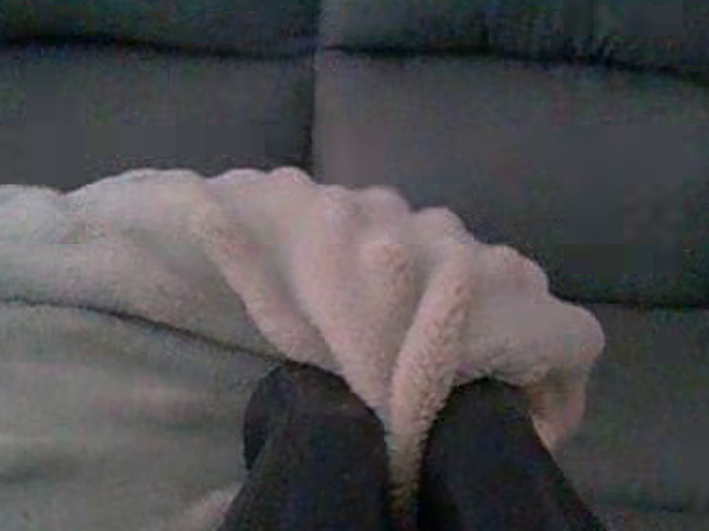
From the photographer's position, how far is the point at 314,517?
61 millimetres

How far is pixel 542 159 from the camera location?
34.29 inches

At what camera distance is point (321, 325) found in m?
0.090

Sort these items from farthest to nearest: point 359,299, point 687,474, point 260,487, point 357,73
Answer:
point 357,73 > point 687,474 > point 359,299 > point 260,487

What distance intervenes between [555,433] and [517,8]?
0.826 metres

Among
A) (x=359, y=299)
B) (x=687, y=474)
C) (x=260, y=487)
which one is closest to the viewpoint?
(x=260, y=487)

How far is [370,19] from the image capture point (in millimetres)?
873

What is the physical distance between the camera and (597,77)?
886 millimetres

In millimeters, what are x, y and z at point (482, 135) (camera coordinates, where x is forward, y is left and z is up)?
(874, -143, 144)

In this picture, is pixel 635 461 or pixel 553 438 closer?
pixel 553 438

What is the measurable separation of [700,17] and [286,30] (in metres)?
0.454

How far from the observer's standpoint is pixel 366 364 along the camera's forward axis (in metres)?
0.082

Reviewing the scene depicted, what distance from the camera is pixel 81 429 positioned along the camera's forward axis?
99 mm

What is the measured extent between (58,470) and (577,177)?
83.7 cm

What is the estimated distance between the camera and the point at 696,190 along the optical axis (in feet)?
2.878

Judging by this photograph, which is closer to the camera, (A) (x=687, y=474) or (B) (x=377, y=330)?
(B) (x=377, y=330)

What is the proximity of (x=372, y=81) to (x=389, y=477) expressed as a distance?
850mm

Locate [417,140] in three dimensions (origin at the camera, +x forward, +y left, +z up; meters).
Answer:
(0.876, -0.070, 0.139)

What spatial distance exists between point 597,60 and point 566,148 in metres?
0.105

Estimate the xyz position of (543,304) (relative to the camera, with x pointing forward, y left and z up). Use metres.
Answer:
(0.102, -0.025, -0.005)

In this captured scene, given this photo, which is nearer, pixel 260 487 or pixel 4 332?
pixel 260 487

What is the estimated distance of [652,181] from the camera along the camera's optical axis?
0.874 metres

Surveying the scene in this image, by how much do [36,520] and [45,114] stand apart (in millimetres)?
891
